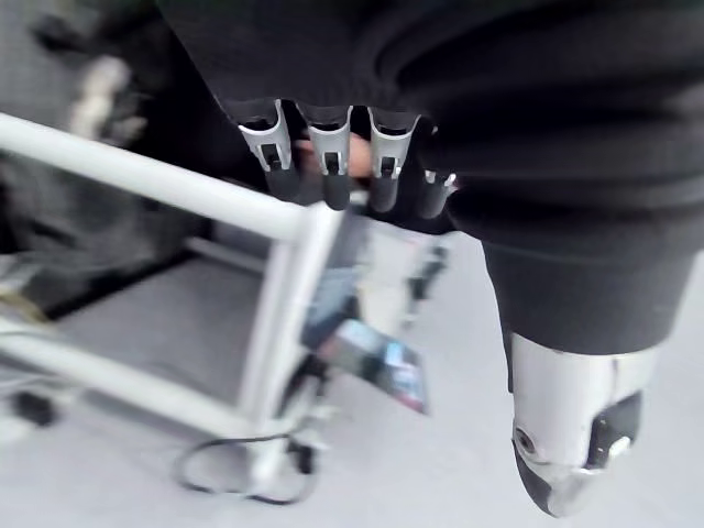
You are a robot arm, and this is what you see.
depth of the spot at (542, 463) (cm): 13.9
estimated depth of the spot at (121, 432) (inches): 23.2
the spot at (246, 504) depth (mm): 550
